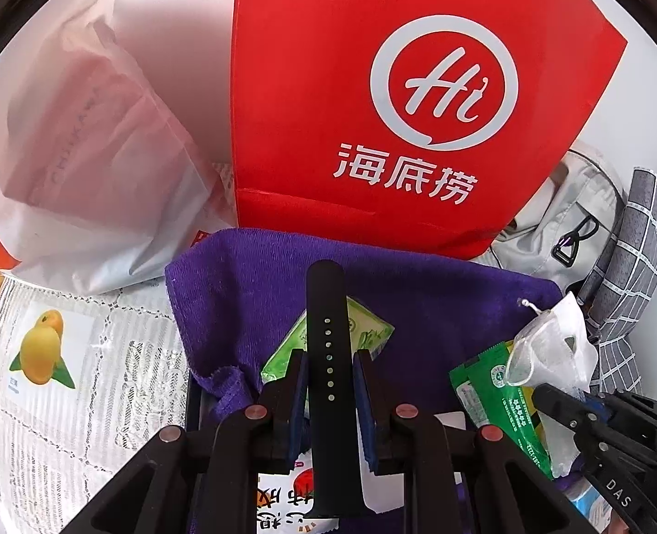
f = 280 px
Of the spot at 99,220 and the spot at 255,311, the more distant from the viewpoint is the spot at 255,311.
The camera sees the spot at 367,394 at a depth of 87mm.
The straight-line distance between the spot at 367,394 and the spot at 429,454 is 33mm.
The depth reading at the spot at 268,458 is 63mm.
